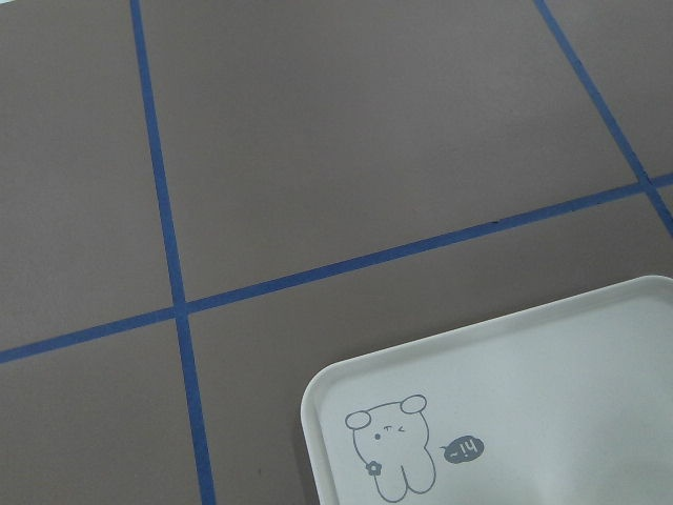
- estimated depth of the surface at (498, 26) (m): 0.483
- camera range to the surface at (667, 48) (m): 0.463
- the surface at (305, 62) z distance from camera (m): 0.477
